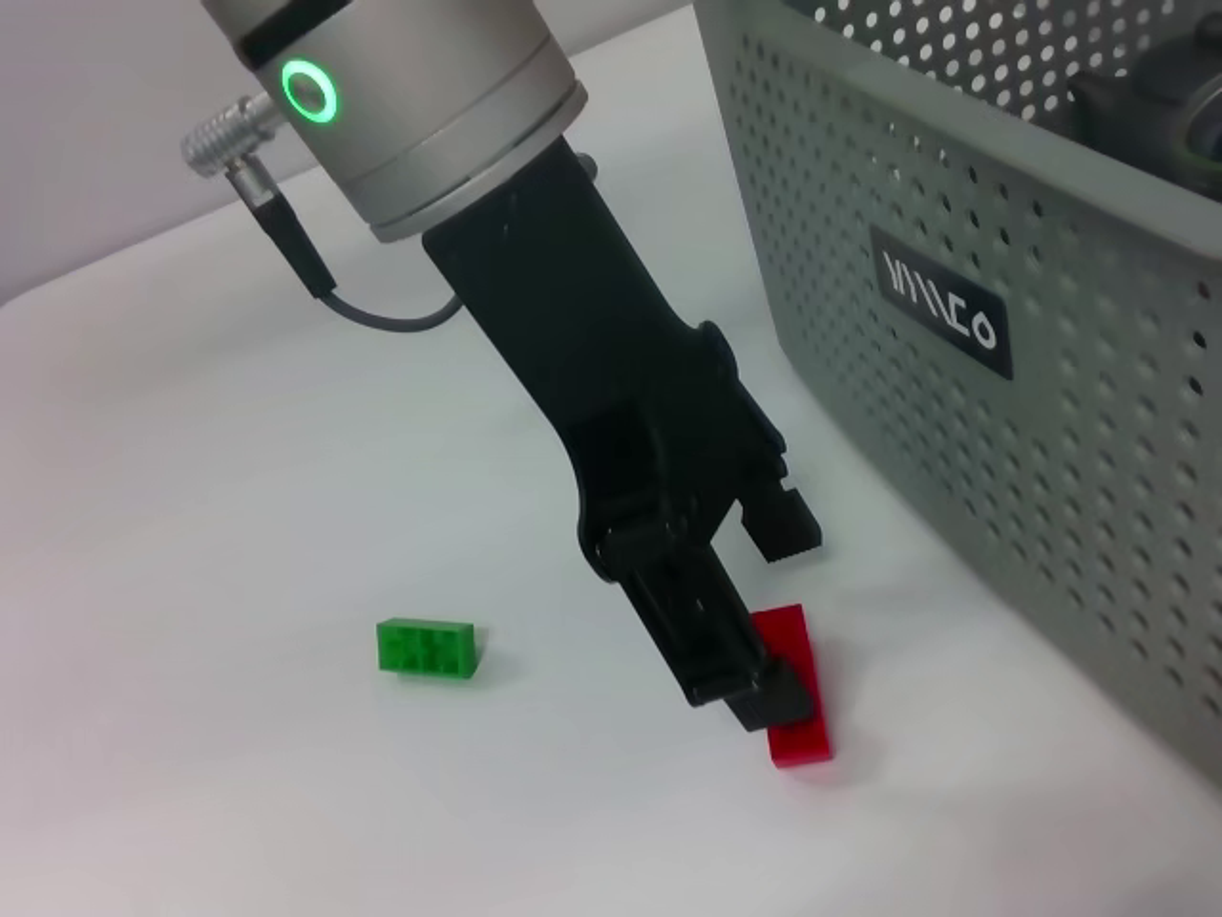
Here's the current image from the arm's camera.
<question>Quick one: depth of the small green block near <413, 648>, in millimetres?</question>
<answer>About 374 mm.</answer>
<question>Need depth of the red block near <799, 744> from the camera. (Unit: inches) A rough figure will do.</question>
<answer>Around 12 in.</answer>
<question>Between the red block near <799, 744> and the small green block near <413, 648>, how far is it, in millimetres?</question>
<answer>133 mm or so.</answer>
